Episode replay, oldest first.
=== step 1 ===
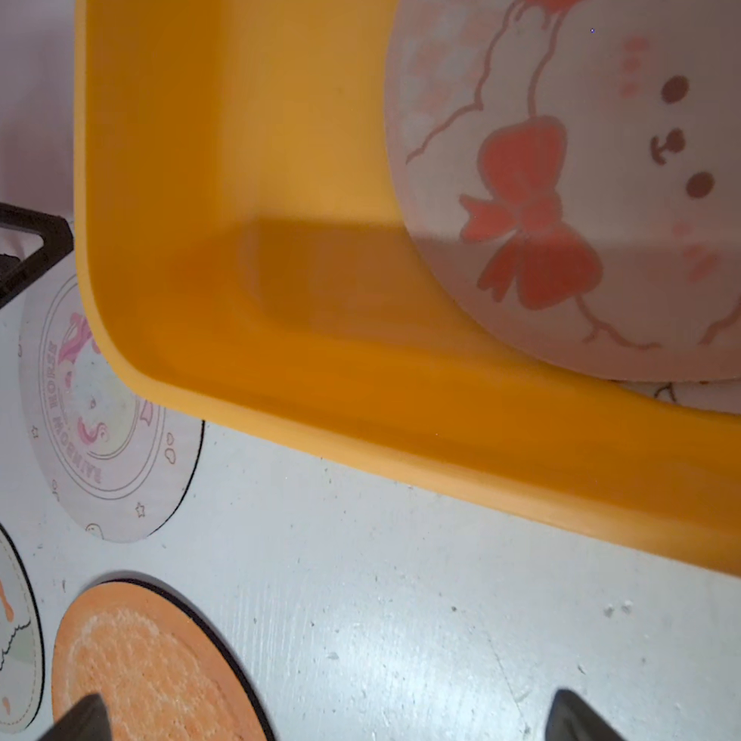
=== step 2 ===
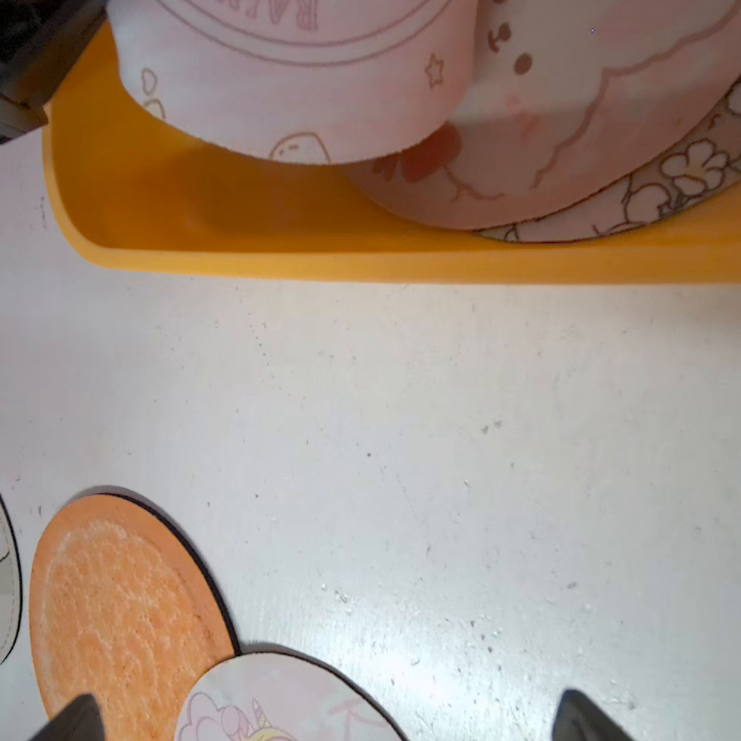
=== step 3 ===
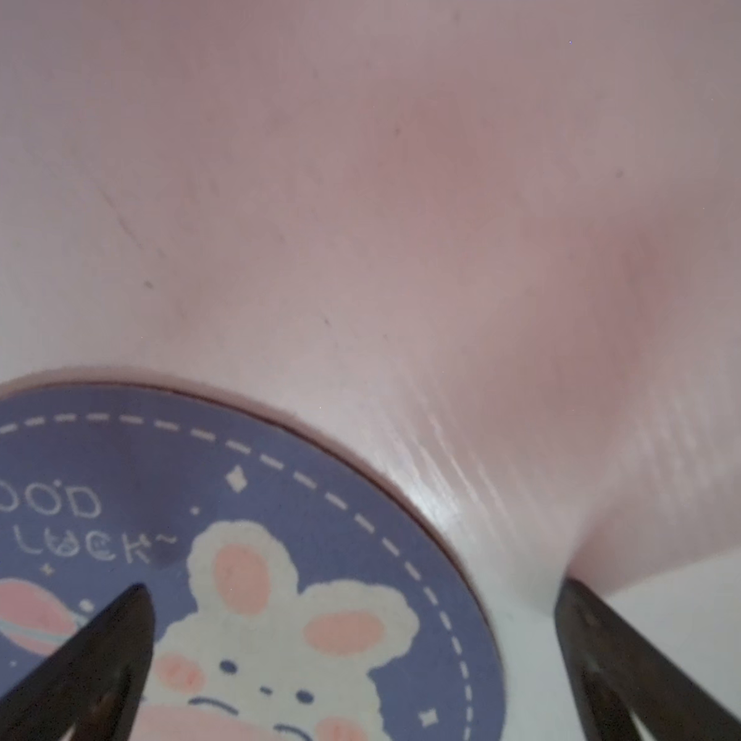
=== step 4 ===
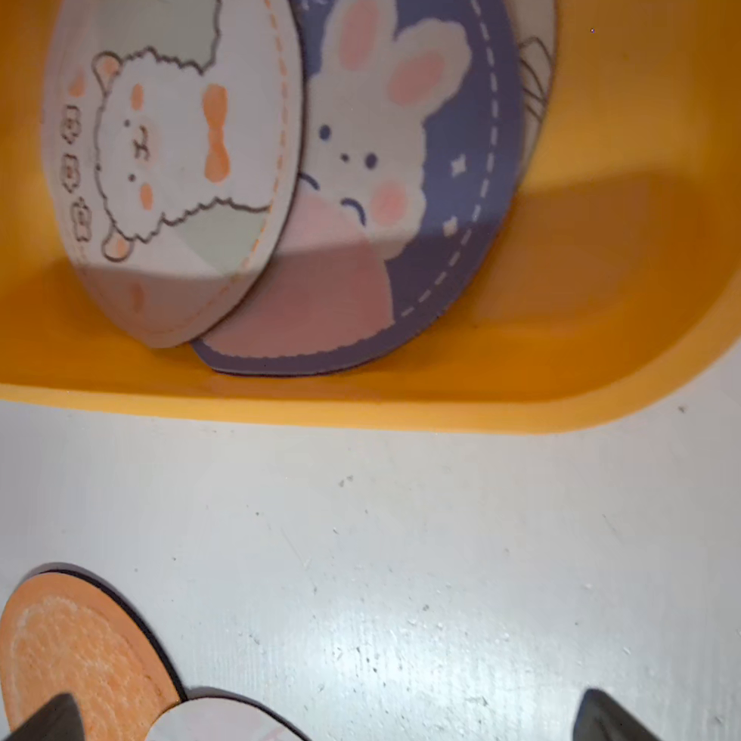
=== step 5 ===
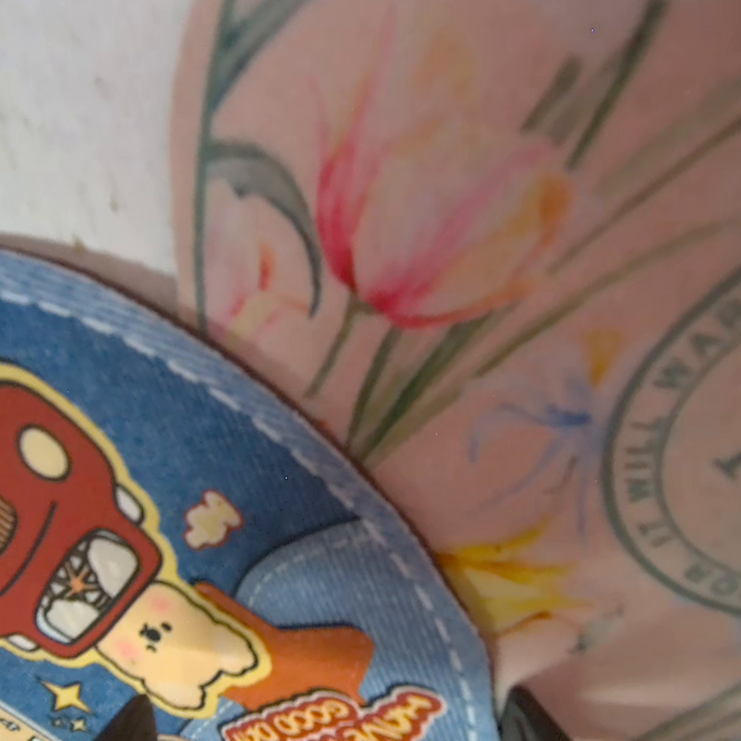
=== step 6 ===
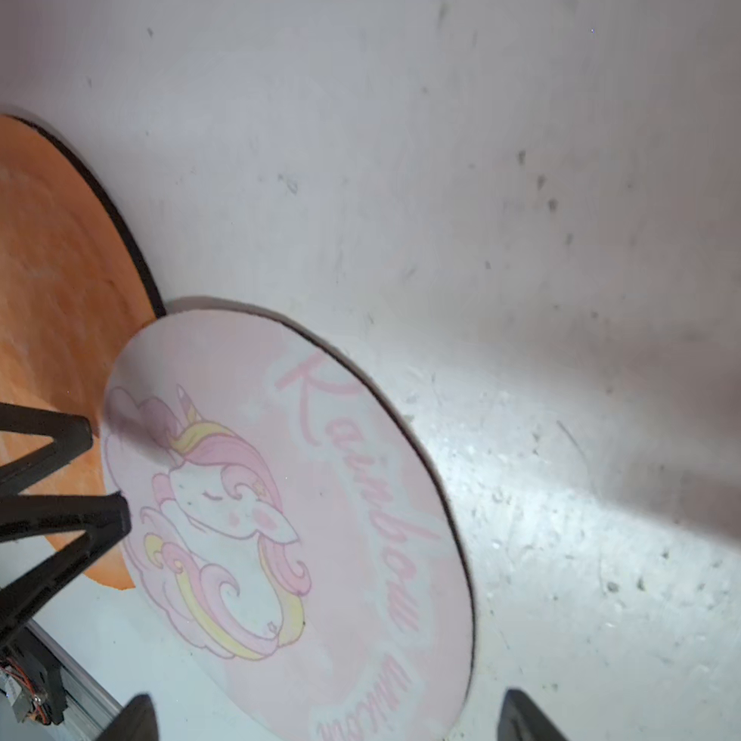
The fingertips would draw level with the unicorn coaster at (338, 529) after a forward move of 83 mm.
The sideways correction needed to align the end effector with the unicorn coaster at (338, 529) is 1 mm left.
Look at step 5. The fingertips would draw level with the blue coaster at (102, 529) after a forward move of 19 mm.
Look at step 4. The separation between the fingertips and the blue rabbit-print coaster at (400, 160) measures 185 mm.
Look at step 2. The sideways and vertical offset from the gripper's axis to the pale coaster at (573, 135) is 81 mm right and 95 mm up.
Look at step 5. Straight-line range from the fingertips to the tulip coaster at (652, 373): 76 mm.
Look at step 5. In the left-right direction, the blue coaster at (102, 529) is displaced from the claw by 47 mm left.
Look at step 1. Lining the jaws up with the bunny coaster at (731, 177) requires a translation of 105 mm right and 84 mm up.
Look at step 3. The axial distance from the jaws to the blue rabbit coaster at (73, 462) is 18 mm.
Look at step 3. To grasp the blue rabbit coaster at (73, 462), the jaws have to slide left.
